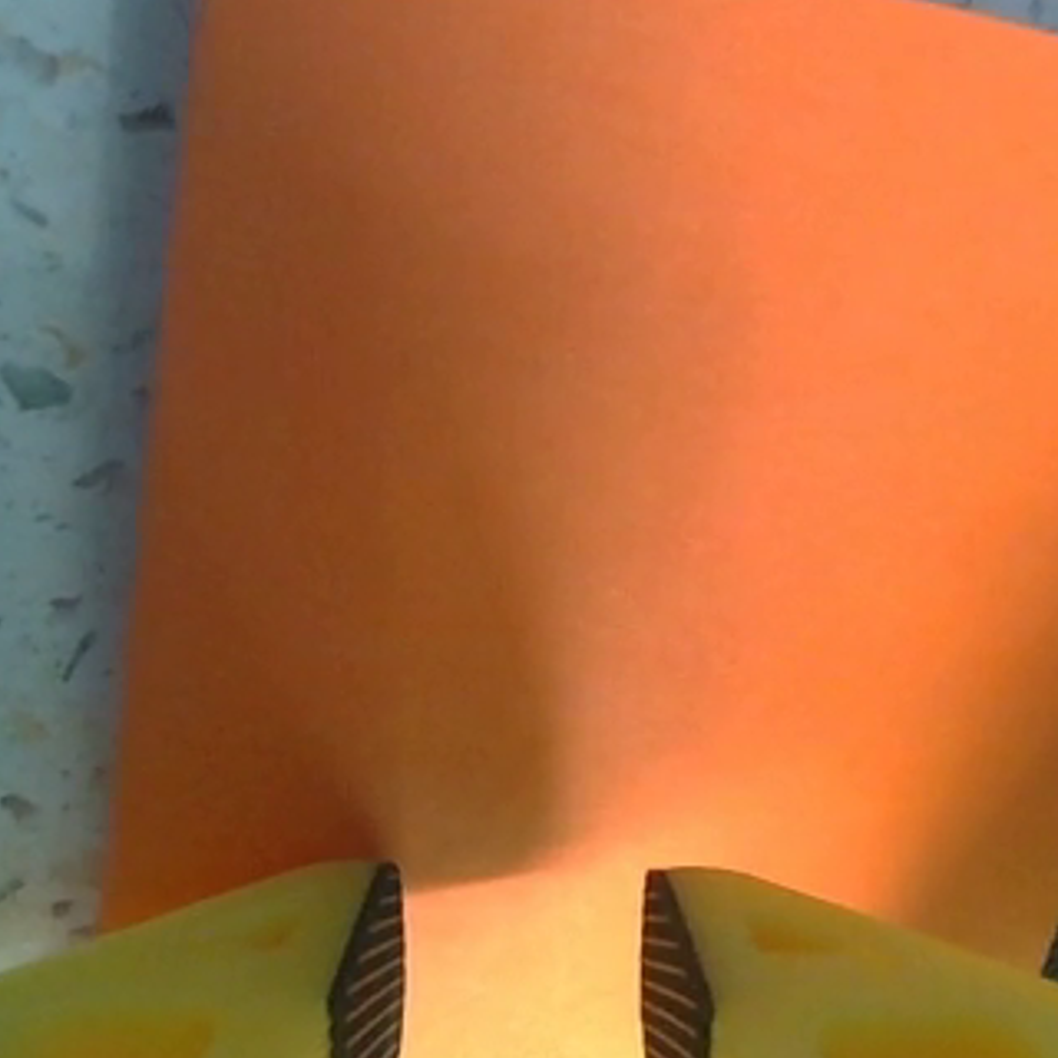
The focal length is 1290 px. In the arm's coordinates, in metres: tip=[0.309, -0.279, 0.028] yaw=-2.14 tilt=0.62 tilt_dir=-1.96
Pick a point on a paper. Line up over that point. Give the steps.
Paper: at (705, 391)
Where the gripper would land: (470, 871)
Offset right in the picture ~ 0.019 m
Offset up in the picture ~ 0.036 m
Picture right, in the arm's axes = (cos(yaw), sin(yaw)) = (cos(-2.14), sin(-2.14)) = (-0.539, -0.842)
Picture up, in the arm's axes = (-sin(yaw), cos(yaw)) = (0.842, -0.539)
Move = offset right * picture right + offset up * picture up = 0.019 * (-0.539, -0.842) + 0.036 * (0.842, -0.539) = (0.020, -0.035) m
Target = tip + move = (0.309, -0.279) + (0.020, -0.035) = (0.329, -0.314) m
Length of the move = sqrt(0.020**2 + (-0.035)**2) = 0.040 m
Lined up already (within 0.02 m)? 0.040 >= 0.02, so no
